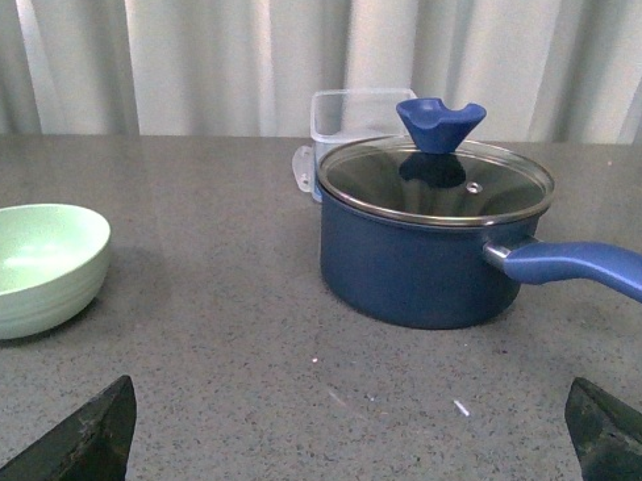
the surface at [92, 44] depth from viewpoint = 743 millimeters.
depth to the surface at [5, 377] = 317 millimeters.
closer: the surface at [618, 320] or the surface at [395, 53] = The surface at [618, 320].
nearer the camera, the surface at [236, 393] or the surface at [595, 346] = The surface at [236, 393].
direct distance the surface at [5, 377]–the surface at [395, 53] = 600 millimeters.
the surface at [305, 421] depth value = 293 millimeters.
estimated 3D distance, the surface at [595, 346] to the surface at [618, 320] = 43 millimeters.
